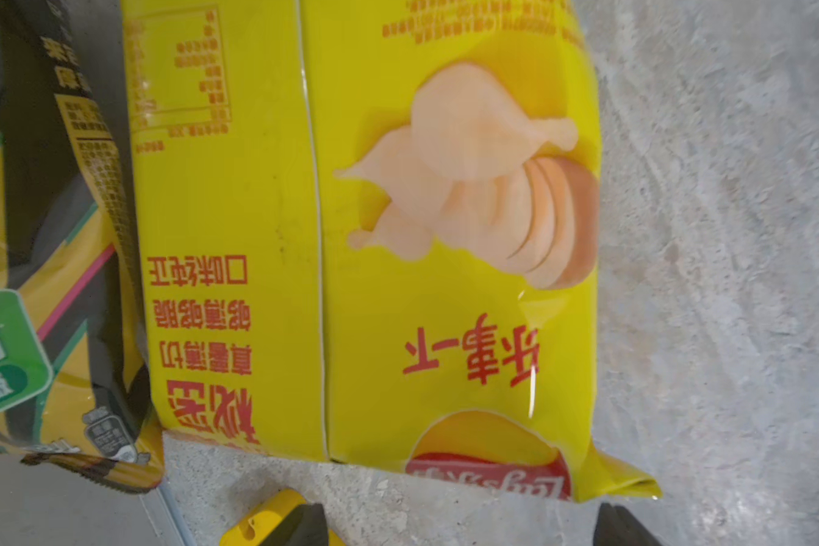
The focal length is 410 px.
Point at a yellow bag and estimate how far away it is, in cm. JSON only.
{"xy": [362, 77], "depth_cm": 8.9}
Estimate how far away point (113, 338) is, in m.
0.12
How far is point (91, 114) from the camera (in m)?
0.13
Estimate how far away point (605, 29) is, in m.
0.14
